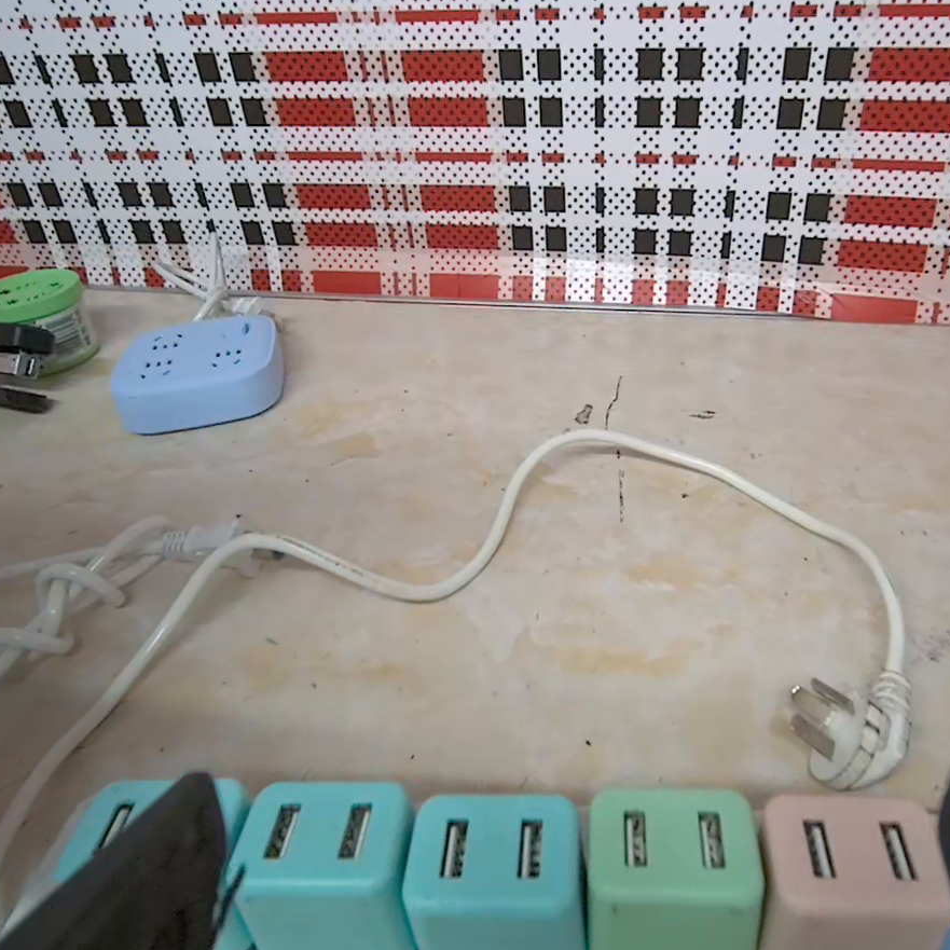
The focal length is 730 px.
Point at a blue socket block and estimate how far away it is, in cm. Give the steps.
Location: (491, 886)
Edges: (402, 894), (580, 888)
Size in the image = sqrt((580 - 402)^2 + (894 - 888)^2) = 178 px
Real size ≈ 4.0 cm
Distance = focal length * real size / size in the image = 730 * 4.0 / 178 = 16.4 cm
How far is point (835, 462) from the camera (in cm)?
41.9
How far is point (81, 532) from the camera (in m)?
0.385
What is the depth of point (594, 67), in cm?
56.6
